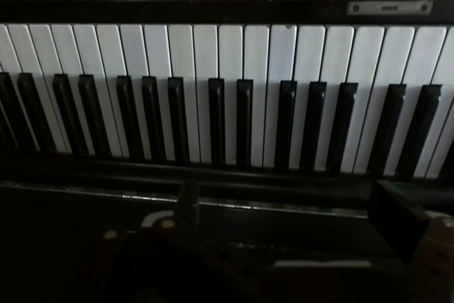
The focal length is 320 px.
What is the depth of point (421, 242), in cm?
9.7
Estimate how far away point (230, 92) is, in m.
0.31
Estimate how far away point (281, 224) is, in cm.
31.0
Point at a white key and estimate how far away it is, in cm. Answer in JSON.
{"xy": [429, 36], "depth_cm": 26.2}
